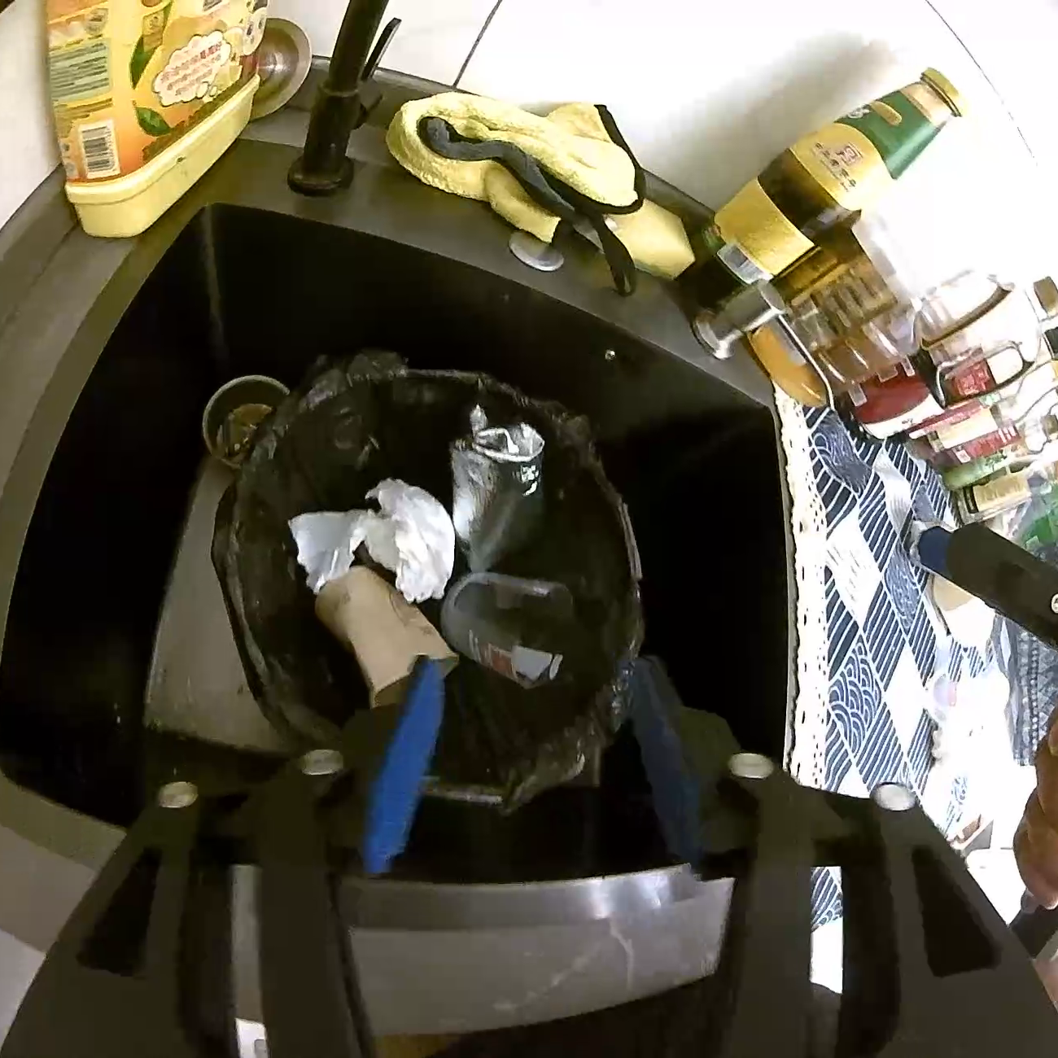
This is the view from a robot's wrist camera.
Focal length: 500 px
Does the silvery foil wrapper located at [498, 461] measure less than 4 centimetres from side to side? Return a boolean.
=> false
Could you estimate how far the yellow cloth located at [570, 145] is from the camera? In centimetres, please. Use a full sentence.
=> The yellow cloth located at [570, 145] has a depth from the camera of 24.2 centimetres.
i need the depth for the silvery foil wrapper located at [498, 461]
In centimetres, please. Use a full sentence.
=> Along the camera's viewing axis, the silvery foil wrapper located at [498, 461] is 29.3 centimetres out.
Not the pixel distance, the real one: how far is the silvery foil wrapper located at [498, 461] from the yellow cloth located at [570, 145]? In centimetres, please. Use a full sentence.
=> The silvery foil wrapper located at [498, 461] and the yellow cloth located at [570, 145] sit about 21.2 centimetres from each other.
